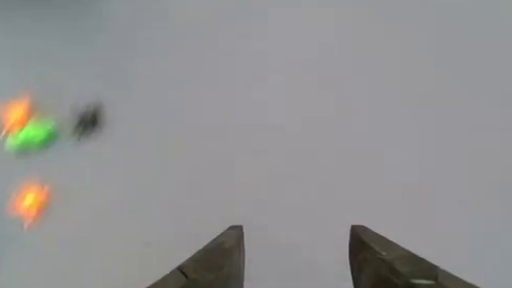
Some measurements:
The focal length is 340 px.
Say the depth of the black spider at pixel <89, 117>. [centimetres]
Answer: 28.5
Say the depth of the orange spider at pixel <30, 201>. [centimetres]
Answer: 27.0
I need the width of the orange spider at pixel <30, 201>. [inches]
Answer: 1.3
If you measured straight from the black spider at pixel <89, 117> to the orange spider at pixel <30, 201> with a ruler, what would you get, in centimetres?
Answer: 8.3
